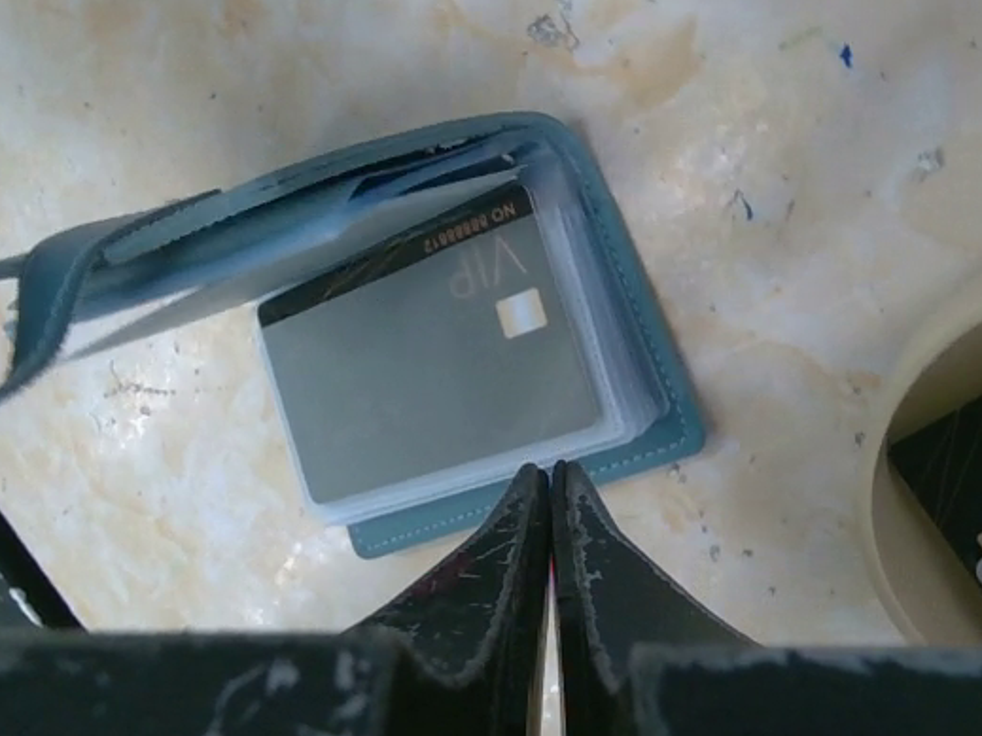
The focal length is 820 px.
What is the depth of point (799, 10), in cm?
15.7
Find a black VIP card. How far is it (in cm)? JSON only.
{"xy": [430, 377], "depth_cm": 17.5}
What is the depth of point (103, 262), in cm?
13.3
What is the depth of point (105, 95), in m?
0.232
